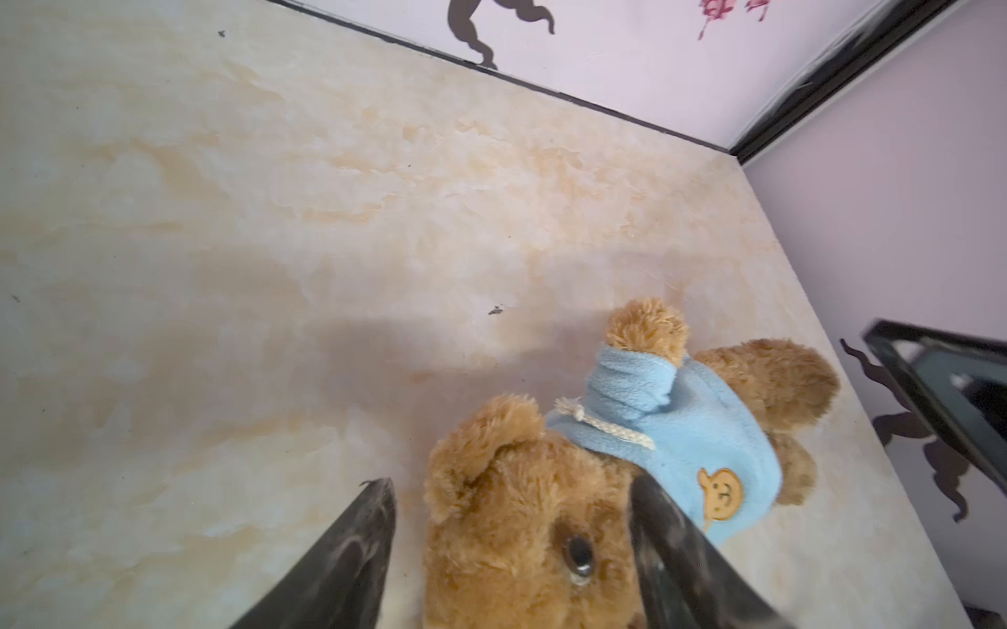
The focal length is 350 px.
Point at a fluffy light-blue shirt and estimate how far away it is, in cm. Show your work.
Location: (683, 407)
Edge pixels: (592, 371), (775, 499)
Apparent size = √((775 - 592)² + (499 - 371)²) = 223 px
Physical size ≈ 14.0 cm
Distance = focal length × physical size / apparent size = 350 × 14.0 / 223 = 22.0 cm
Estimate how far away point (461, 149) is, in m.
0.361
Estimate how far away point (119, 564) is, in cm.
16.1
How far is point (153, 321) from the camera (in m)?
0.200
